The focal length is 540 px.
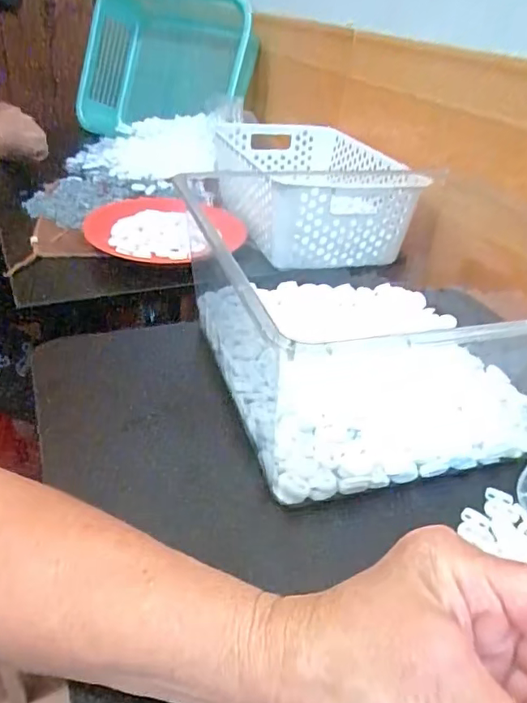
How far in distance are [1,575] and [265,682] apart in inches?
5.01

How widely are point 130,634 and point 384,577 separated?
0.350 ft

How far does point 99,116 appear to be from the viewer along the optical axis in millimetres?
1161

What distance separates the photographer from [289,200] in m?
0.617

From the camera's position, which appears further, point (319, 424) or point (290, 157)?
point (290, 157)

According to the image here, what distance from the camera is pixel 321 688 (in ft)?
0.605

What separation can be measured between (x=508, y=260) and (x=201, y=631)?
1.886ft

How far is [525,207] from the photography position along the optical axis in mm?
591

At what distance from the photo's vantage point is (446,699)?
171 mm

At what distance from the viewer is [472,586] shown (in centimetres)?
19.4

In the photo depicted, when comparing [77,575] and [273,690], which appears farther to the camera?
[77,575]

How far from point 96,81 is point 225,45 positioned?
26.3 centimetres

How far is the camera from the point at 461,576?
0.643 feet

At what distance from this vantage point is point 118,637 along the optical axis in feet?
0.727

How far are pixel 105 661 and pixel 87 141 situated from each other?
3.429 ft

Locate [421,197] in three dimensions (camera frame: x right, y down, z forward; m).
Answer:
(0.187, -0.183, 0.638)

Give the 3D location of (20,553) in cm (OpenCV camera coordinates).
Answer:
(-11.0, 9.2, 24.4)

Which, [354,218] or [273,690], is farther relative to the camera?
[354,218]

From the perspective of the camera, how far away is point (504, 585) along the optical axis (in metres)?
0.194

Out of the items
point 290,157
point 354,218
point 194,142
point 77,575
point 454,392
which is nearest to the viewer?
point 77,575

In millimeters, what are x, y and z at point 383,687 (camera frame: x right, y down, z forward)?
(40, 110, 176)

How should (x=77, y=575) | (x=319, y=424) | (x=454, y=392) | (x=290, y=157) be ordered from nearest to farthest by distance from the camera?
(x=77, y=575) < (x=319, y=424) < (x=454, y=392) < (x=290, y=157)

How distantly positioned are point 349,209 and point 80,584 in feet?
1.642
